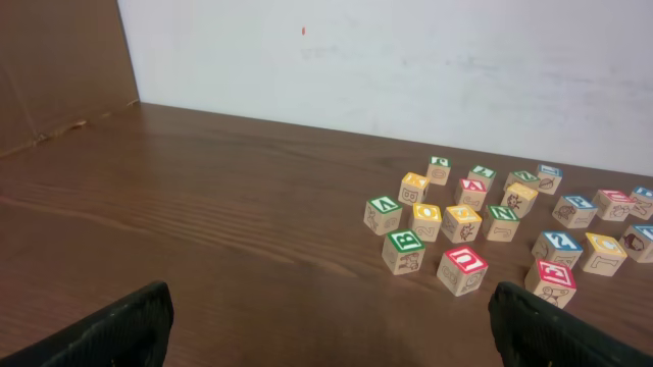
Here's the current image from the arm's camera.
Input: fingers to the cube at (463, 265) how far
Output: About 0.243 m
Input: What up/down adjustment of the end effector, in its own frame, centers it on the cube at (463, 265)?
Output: Down 0.126 m
